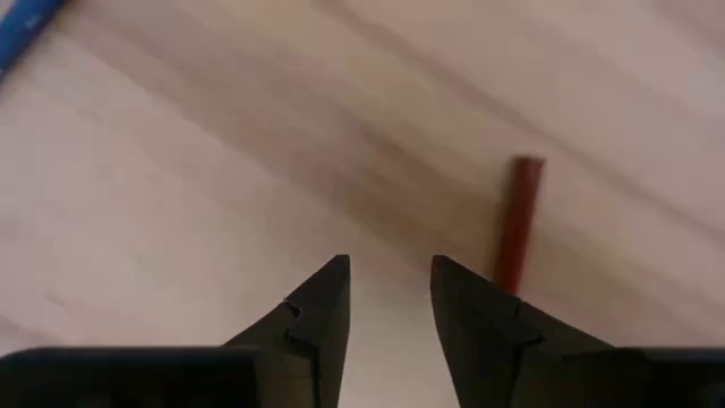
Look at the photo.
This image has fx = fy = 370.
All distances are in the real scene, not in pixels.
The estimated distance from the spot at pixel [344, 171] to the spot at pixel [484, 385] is 6.7 cm.
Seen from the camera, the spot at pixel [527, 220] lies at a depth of 10.5 cm.
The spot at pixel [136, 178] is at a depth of 12.3 cm.
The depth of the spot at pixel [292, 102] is 11.0 cm.
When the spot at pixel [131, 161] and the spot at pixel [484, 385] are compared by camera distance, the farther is the spot at pixel [131, 161].
